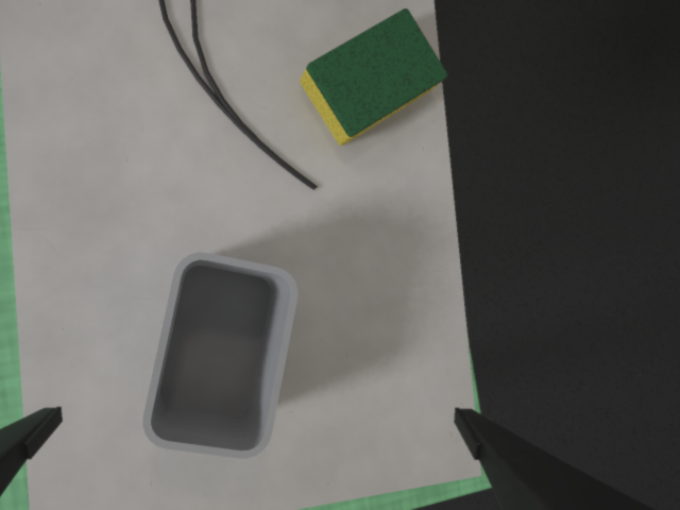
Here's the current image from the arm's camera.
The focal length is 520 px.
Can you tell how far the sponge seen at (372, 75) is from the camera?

around 39.2cm

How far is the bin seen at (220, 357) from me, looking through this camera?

around 37.7cm

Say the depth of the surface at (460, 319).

around 43.4cm

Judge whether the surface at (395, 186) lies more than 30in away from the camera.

no

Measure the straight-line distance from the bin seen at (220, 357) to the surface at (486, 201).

around 108.9cm

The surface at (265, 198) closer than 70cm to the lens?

yes

